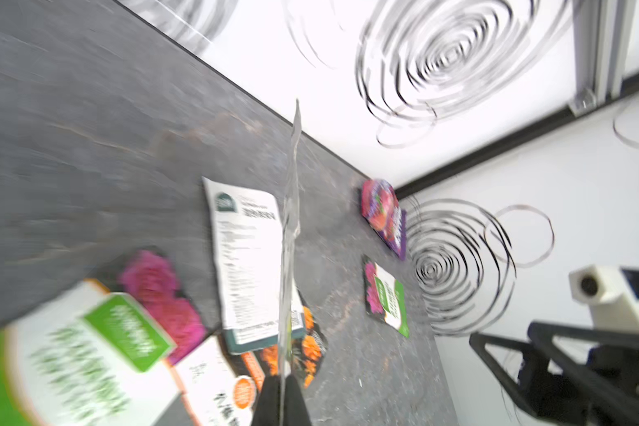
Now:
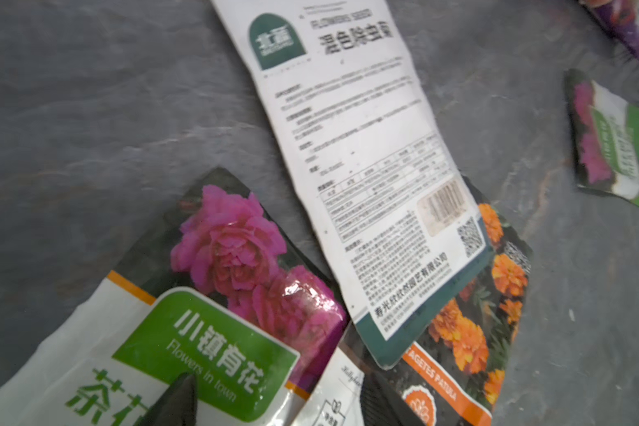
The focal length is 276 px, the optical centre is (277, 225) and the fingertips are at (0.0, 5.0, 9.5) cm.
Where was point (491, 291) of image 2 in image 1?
[300, 352]
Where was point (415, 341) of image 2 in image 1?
[252, 351]
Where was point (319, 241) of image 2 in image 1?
[218, 286]
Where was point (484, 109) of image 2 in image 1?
[318, 261]
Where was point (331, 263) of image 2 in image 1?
[222, 298]
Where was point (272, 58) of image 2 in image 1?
[222, 208]
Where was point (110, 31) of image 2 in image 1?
[162, 188]
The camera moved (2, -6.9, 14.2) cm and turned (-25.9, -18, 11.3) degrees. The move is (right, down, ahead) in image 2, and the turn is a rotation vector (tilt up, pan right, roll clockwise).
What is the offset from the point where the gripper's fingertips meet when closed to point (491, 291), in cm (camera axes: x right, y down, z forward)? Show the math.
In image 1: (300, 352)
Lens distortion: small, but non-square pixels can throw off triangulation
Depth ≈ 17.0 cm
Right of the camera ≈ 13.2 cm
Down from the camera ≈ 3.8 cm
Offset = (right, down, depth) − fingertips = (13.2, 3.8, 17.0) − (0.0, 5.0, 9.5) = (13.2, -1.2, 7.5) cm
Between the fingers? no
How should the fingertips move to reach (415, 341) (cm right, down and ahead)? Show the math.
In image 1: (252, 351)
Lens distortion: small
Corrected for the turn = (252, 351) rotated by (25.9, 18, -11.3) degrees = (351, 214)
Shift in y = 214 − 341 = -127 px
Pixels from centre = 214 − 225 = -11 px
Depth = (focal length × move down − pixels from centre × move ahead) ÷ shift = (276 × (-6.9) − (-11) × 14.2) ÷ (-127) = (-1904.4 − (-156.2)) ÷ (-127) = -1748.2 ÷ (-127) = 13.8 cm
Right of the camera ≈ 6.8 cm
Down from the camera ≈ 5.4 cm
Offset = (right, down, depth) − fingertips = (6.8, 5.4, 13.8) − (0.0, 5.0, 9.5) = (6.8, 0.4, 4.3) cm
Between the fingers? no
